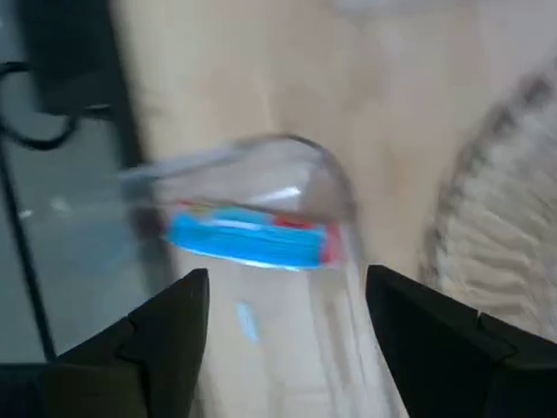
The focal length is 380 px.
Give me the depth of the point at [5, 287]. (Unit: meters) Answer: 0.361 meters.
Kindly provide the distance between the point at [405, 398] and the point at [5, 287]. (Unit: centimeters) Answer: 41.4 centimeters.
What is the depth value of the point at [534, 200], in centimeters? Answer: 25.0 centimeters.
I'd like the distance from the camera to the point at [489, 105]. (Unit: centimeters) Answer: 25.2 centimeters.
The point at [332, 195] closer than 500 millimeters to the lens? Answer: Yes.
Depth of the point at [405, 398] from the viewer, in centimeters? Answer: 8.8 centimeters.
